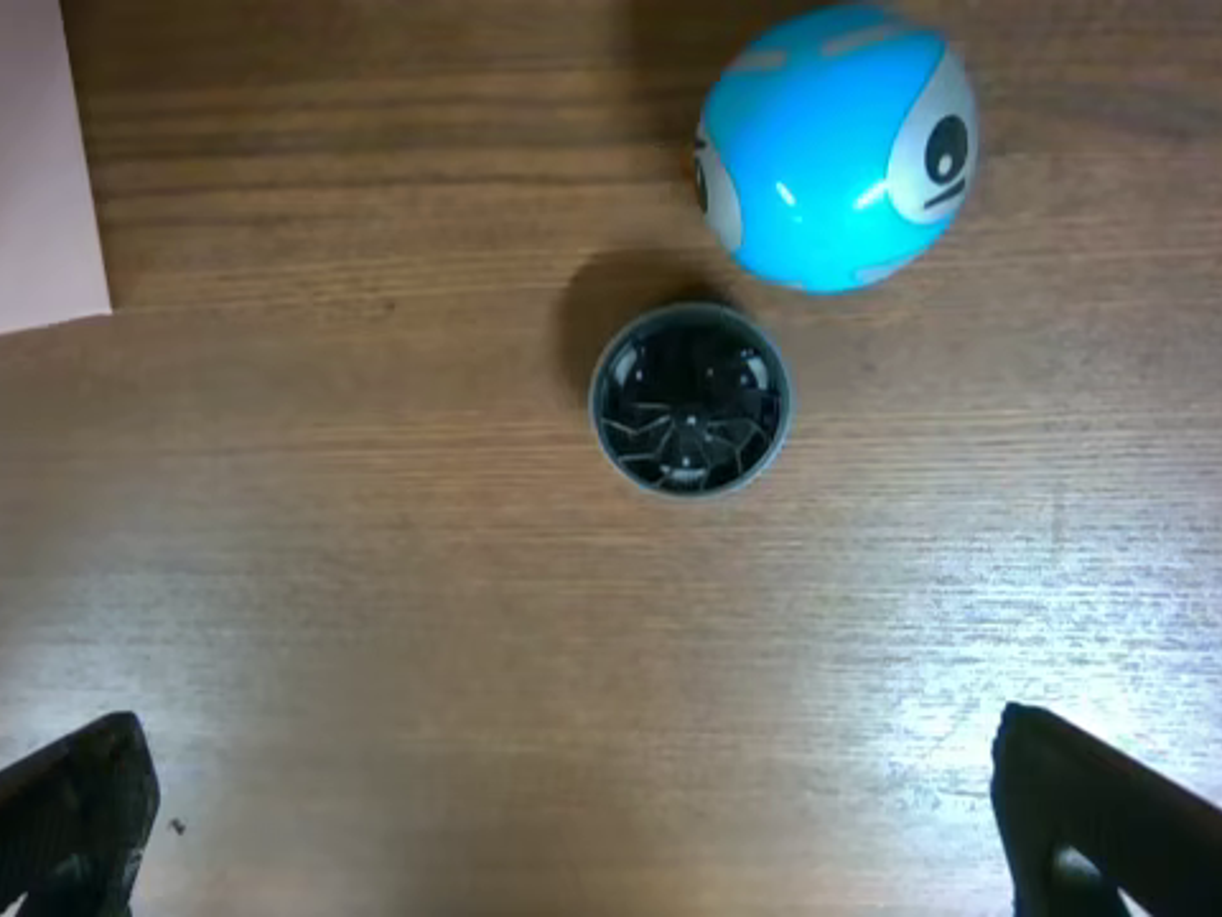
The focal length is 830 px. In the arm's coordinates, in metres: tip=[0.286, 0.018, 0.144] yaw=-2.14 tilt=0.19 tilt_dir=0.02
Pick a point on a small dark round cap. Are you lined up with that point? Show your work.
Small dark round cap: at (691, 403)
Where the gripper would land: (605, 455)
Gap right in the image: about 0.022 m
Gap up in the image: about 0.015 m
Image right, in the arm's axes = (cos(yaw), sin(yaw)) = (cos(-2.14), sin(-2.14)) = (-0.539, -0.842)
Image up, in the arm's axes = (-sin(yaw), cos(yaw)) = (0.842, -0.539)
Move = gap right * image right + gap up * image up = 0.022 * (-0.539, -0.842) + 0.015 * (0.842, -0.539) = (0.001, -0.027) m
Target = tip + move = (0.286, 0.018) + (0.001, -0.027) = (0.287, -0.009) m
Length of the move = sqrt(0.001^2 + (-0.027)^2) = 0.027 m
Lined up (within 0.02 m)? 0.027 >= 0.02, so no
